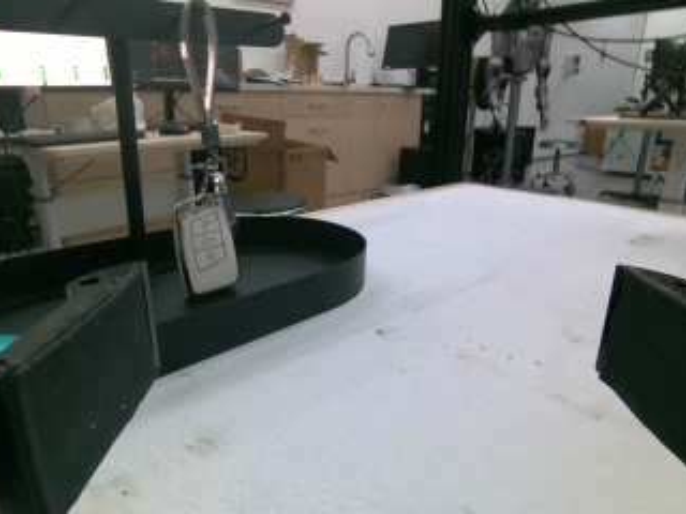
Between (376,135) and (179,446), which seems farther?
(376,135)

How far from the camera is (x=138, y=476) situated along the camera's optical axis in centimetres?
17.4

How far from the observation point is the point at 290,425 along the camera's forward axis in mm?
204

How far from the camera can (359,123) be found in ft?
11.15

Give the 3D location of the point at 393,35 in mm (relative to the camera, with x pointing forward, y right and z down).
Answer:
(3437, 371, -1641)

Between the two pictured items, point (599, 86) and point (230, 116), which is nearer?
point (230, 116)

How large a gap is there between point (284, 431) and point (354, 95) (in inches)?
131.28

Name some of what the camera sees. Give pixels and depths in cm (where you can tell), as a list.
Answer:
- black oval tray [292, 270]
- white car key fob [209, 251]: 31.1 cm

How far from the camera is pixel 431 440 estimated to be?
0.20 meters

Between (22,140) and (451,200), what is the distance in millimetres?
1297

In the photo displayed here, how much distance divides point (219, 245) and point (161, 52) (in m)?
1.75

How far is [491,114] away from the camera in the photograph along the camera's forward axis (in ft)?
12.67

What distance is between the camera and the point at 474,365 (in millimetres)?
253

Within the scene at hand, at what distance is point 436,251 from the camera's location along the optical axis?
43.7 centimetres

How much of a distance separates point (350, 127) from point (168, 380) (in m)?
3.28

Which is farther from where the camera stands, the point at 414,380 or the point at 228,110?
the point at 228,110

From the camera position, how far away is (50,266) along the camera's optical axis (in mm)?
321

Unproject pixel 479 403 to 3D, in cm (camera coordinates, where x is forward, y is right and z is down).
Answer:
(22.1, 6.4, 6.9)
